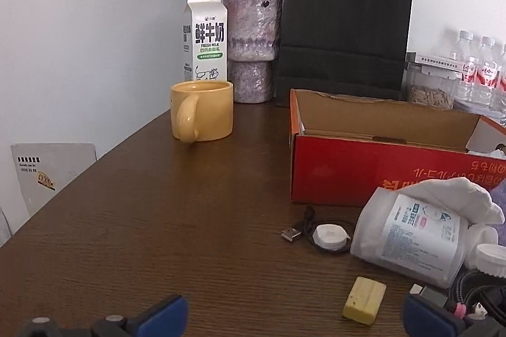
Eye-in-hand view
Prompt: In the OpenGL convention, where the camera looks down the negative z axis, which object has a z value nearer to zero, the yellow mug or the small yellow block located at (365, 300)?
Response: the small yellow block

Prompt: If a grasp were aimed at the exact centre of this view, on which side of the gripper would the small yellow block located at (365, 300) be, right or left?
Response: right

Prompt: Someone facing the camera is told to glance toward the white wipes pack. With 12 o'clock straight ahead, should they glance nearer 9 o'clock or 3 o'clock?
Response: 9 o'clock

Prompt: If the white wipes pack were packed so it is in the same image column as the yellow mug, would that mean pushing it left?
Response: yes

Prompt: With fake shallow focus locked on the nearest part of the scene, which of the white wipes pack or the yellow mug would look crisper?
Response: the white wipes pack

